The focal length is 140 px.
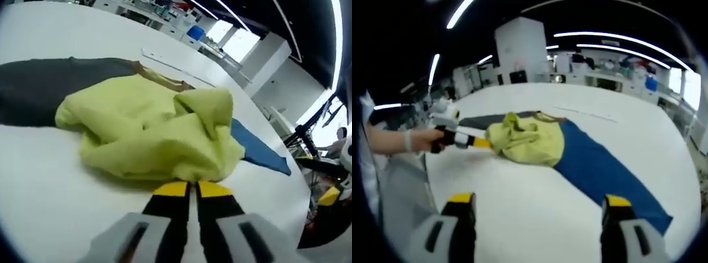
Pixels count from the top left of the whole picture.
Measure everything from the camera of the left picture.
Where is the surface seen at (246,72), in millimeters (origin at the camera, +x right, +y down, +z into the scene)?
(2267, -1895, 3858)

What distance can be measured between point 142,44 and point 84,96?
0.360 metres

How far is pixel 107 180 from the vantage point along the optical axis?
0.112 m

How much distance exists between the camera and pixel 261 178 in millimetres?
247

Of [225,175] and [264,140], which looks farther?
[264,140]

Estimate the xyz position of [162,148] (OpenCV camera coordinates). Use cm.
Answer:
(-1.1, 1.4, 11.1)

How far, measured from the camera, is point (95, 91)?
159 mm

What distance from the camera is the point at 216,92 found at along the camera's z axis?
129 millimetres

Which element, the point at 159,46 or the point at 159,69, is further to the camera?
the point at 159,46

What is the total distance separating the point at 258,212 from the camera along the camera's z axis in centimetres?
17.6

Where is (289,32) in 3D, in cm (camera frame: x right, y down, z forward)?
(321.7, -284.1, 227.0)

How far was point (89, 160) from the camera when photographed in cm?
10.5

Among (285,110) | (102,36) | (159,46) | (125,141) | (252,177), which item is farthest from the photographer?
(285,110)

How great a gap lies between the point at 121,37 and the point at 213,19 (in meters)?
8.002

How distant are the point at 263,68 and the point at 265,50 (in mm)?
695

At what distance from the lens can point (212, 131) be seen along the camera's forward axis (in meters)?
0.135

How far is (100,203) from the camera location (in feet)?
0.310

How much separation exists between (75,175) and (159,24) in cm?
254.3

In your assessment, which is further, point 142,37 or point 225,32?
point 225,32

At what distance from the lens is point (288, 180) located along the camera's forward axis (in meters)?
0.324

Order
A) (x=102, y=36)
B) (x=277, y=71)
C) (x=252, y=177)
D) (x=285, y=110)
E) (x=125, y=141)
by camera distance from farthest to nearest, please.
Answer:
(x=277, y=71)
(x=285, y=110)
(x=102, y=36)
(x=252, y=177)
(x=125, y=141)

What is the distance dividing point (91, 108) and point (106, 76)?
0.307 feet

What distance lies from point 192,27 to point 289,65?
424.3 centimetres
